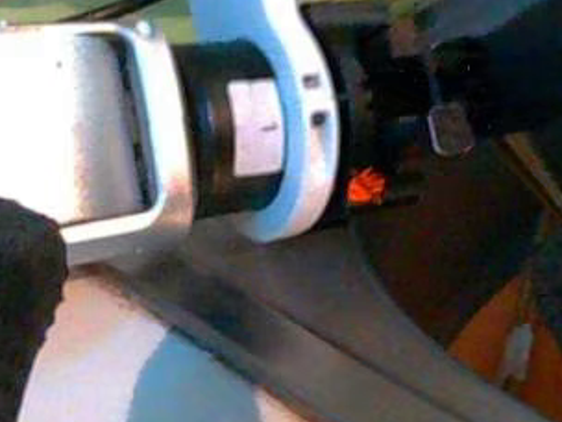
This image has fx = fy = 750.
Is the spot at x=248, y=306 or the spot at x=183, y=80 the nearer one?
The spot at x=183, y=80.

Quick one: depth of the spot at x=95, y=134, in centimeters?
16.3 cm.

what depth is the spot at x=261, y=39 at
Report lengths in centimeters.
18.6 cm.

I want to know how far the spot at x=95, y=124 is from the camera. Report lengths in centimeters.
16.3 cm.

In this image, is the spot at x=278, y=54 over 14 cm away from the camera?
Yes.

